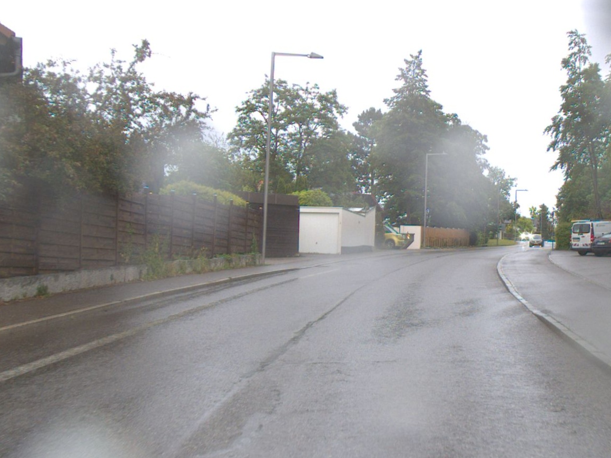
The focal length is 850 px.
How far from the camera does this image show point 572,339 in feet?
36.9

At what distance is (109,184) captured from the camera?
17.3 m

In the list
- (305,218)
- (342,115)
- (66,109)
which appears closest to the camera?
(66,109)

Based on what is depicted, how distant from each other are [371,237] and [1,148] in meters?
42.6

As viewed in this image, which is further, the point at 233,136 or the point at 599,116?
the point at 233,136

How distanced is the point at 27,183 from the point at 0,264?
6.02 ft

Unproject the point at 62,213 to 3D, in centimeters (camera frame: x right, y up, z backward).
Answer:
(-475, 30, -1732)

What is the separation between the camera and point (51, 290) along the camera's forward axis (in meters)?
16.4

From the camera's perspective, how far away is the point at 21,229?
51.6 ft

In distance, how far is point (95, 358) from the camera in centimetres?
1028

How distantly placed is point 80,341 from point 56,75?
244 inches

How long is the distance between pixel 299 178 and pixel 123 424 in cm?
5914

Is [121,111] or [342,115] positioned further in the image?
[342,115]

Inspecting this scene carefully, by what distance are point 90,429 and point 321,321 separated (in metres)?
7.61

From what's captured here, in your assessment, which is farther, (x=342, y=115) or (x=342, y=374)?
(x=342, y=115)

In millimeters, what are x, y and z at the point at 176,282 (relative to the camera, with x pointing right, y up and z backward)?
(-3138, -1258, -21385)

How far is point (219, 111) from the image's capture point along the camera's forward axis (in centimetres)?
1979

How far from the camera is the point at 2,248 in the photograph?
49.4ft

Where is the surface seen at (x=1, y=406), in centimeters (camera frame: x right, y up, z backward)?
(-257, -144, -758)

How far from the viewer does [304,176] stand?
65947mm

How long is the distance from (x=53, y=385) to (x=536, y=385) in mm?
4672

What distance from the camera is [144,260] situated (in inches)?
845

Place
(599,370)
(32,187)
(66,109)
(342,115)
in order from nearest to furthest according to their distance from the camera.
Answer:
(599,370) < (32,187) < (66,109) < (342,115)
